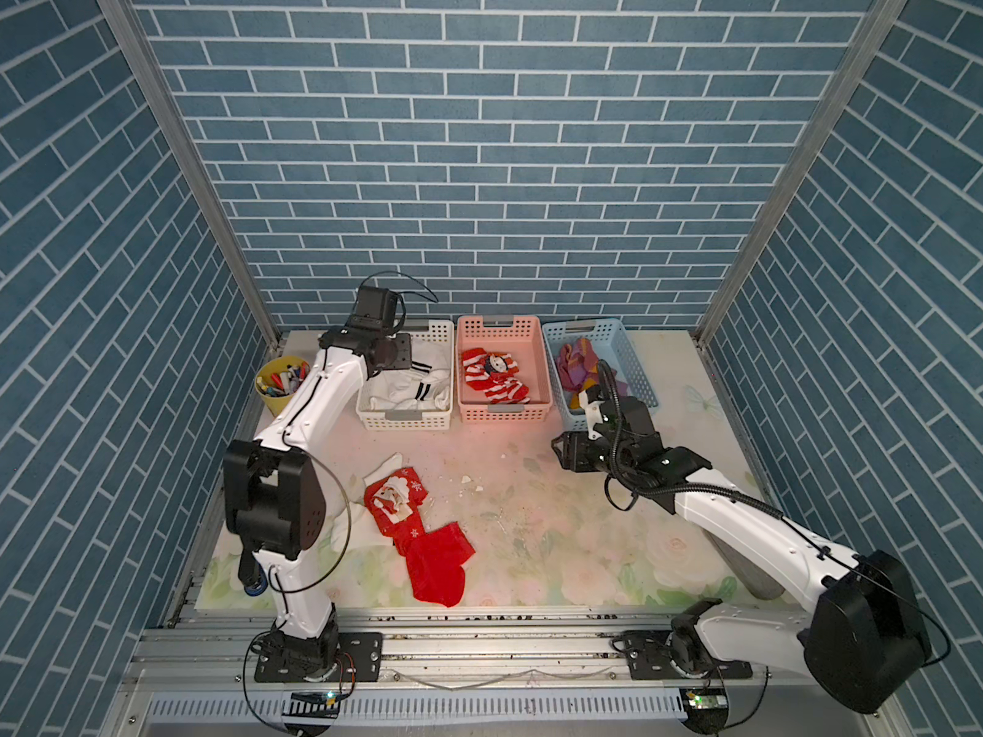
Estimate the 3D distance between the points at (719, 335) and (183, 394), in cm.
129.3
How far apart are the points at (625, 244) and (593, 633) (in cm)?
81.2
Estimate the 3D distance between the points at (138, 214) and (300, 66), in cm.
37.6
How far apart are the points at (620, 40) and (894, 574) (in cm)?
82.2
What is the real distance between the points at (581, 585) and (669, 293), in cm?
75.1
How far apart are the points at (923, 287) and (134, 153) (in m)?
1.262
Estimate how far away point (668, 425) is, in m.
1.059
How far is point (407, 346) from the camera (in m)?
0.822
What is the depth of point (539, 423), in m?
1.043
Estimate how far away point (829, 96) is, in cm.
80.4
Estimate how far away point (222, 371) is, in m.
1.038
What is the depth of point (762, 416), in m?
1.031
